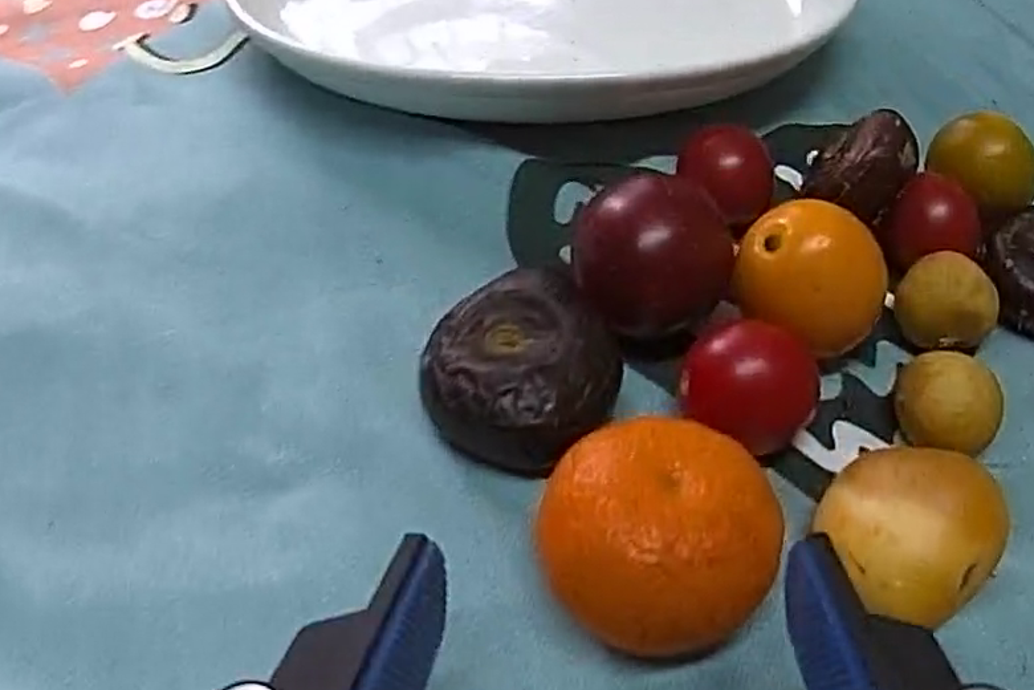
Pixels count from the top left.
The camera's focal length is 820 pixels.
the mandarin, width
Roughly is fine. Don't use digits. four centimetres
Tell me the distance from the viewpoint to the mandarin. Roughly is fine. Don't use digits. thirteen centimetres
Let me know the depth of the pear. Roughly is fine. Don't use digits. fourteen centimetres
